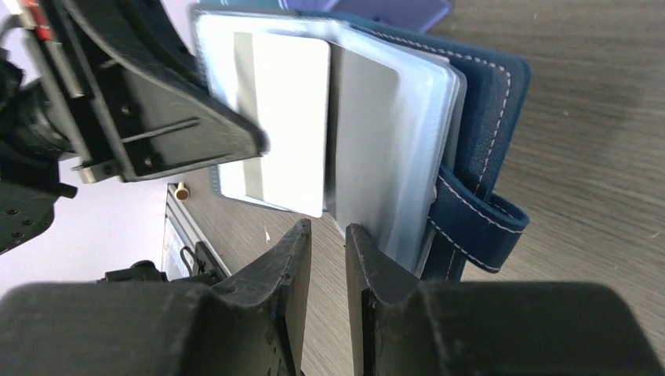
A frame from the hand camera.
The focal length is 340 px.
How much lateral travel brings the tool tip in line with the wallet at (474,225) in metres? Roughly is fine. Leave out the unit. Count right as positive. 0.05
